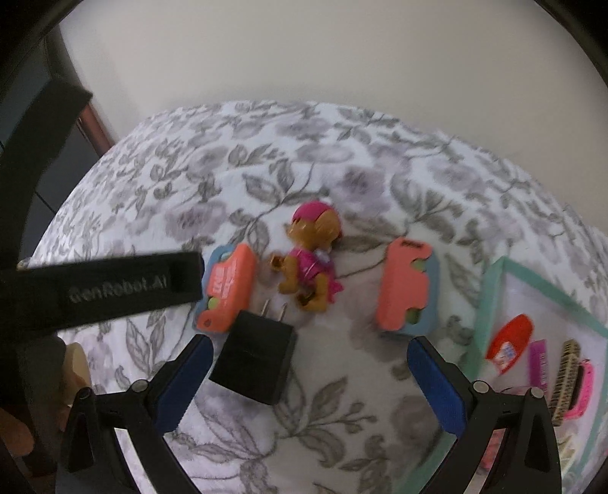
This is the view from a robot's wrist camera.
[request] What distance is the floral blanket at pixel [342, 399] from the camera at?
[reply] I'd estimate 13.3 centimeters.
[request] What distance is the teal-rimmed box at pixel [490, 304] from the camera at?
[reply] I'd estimate 12.3 centimeters.
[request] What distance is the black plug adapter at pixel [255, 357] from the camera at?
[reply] I'd estimate 12.6 centimeters.
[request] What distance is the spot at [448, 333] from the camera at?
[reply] I'd estimate 14.3 centimeters.
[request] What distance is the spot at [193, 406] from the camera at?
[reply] I'd estimate 13.6 centimeters.
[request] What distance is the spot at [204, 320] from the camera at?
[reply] I'd estimate 14.6 centimeters.
